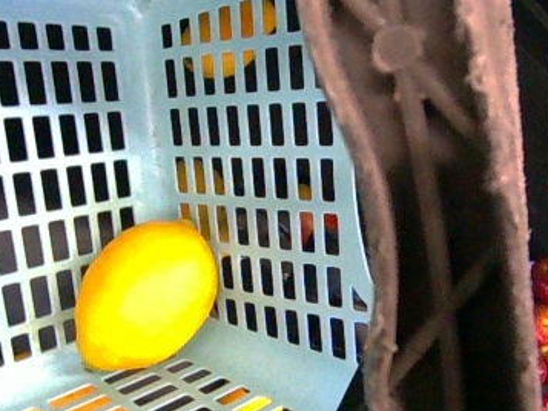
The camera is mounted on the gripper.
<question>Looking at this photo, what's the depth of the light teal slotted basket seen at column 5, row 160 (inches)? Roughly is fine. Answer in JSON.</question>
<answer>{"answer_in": 12}</answer>
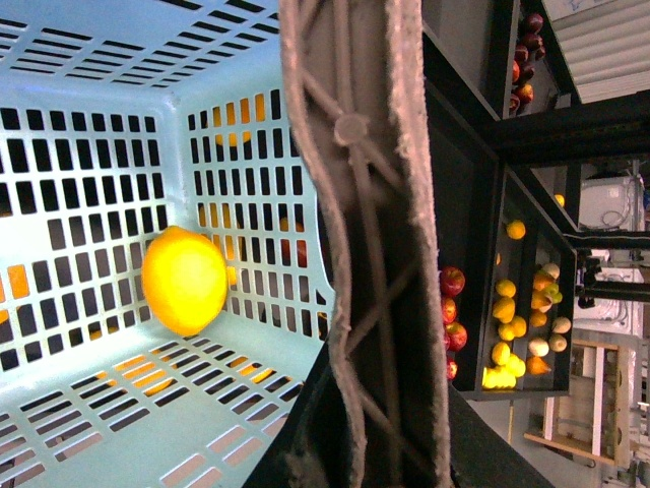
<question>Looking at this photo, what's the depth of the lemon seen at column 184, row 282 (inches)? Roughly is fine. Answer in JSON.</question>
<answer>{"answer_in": 12}</answer>
